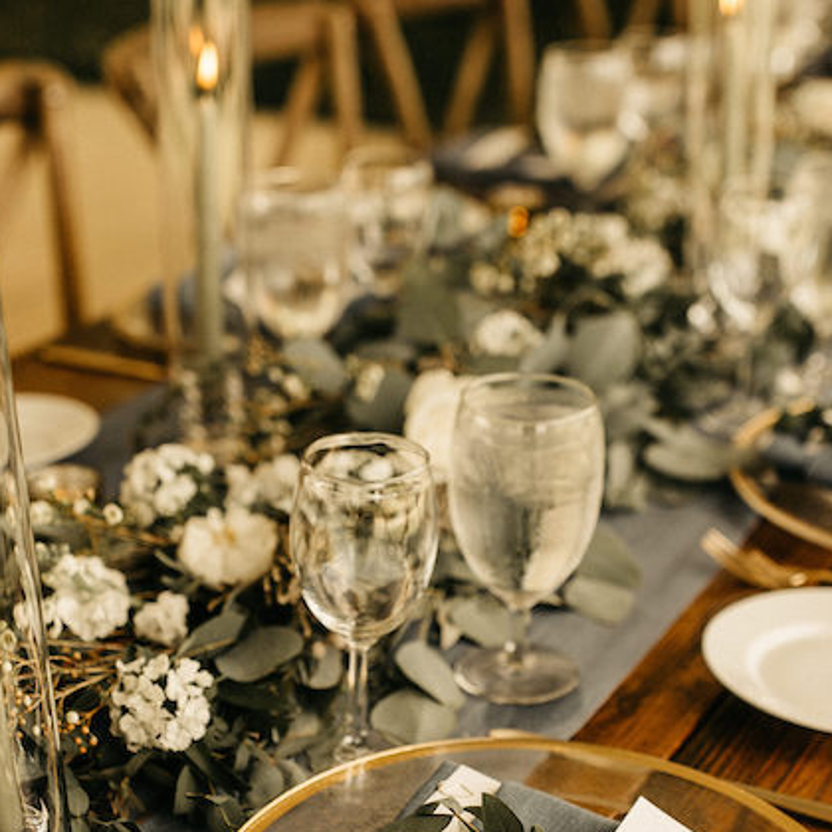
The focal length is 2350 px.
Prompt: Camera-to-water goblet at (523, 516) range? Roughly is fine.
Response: roughly 130 centimetres

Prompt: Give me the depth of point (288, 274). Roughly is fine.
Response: roughly 171 centimetres

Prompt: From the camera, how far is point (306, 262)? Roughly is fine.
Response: roughly 171 centimetres

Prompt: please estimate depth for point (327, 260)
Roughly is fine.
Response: roughly 171 centimetres

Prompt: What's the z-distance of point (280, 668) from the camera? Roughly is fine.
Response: roughly 131 centimetres

